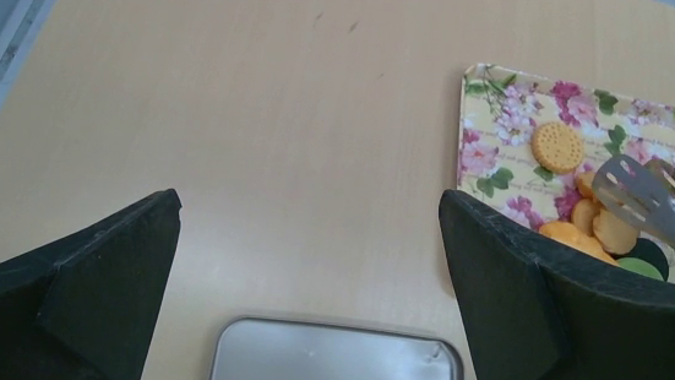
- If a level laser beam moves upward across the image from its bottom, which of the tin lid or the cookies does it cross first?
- the tin lid
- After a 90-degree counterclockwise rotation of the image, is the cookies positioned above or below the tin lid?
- above
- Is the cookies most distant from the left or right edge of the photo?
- left
